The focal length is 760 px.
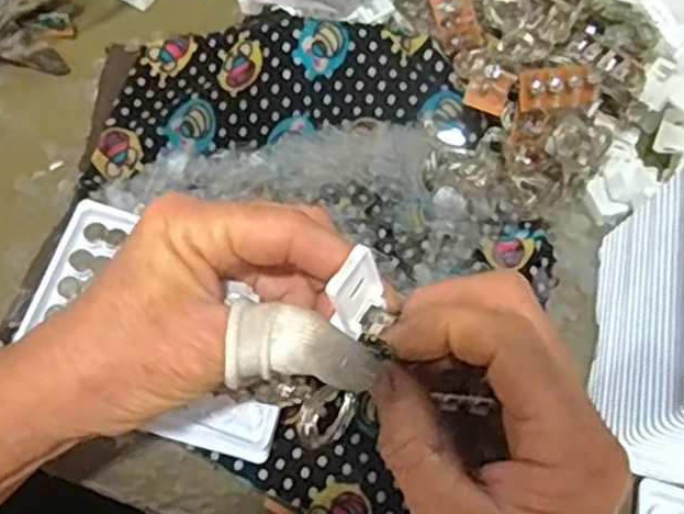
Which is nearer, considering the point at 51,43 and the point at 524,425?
the point at 524,425

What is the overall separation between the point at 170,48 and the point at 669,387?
330 millimetres

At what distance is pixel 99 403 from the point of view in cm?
25.1

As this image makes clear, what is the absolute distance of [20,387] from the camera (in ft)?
0.823

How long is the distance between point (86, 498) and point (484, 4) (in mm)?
411

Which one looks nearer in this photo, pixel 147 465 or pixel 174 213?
pixel 174 213

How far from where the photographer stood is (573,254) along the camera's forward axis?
1.448 ft

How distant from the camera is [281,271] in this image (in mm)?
292

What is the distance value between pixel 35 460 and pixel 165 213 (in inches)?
3.93

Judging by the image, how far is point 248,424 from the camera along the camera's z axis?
1.155 ft

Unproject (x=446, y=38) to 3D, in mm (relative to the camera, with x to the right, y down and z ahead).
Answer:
(59, -124, 429)

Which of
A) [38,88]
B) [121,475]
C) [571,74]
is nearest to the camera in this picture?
[121,475]

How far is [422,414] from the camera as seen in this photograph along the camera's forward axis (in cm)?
24.9

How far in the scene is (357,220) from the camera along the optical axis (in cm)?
43.4

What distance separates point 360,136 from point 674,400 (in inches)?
8.56

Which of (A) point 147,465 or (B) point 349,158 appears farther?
(B) point 349,158

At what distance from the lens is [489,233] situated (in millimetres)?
434

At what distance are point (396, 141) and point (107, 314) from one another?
24.5cm

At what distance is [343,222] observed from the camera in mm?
431

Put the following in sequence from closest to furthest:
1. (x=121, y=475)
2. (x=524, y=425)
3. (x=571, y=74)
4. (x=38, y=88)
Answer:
(x=524, y=425)
(x=121, y=475)
(x=571, y=74)
(x=38, y=88)

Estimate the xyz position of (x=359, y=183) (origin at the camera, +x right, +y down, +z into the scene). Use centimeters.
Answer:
(1.0, -4.3, 44.3)

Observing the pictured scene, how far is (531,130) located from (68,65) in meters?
0.287

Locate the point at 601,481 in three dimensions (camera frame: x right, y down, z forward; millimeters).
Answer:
(73, 64, 226)
